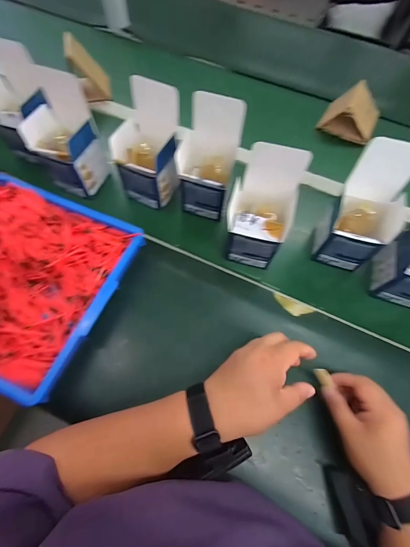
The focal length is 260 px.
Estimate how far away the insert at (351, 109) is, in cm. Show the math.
Edges: (365, 80), (340, 139)
Real span ≈ 14.2 cm
Span in pixels = √((365 - 340)² + (139 - 80)²) = 64 px
Depth = focal length × real span / span in pixels = 260 × 14.2 / 64 = 57.7 cm
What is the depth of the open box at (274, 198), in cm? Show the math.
Edges: (281, 145), (245, 264)
Real span ≈ 19.6 cm
Span in pixels = √((281 - 245)² + (264 - 145)²) = 124 px
Depth = focal length × real span / span in pixels = 260 × 19.6 / 124 = 41.1 cm
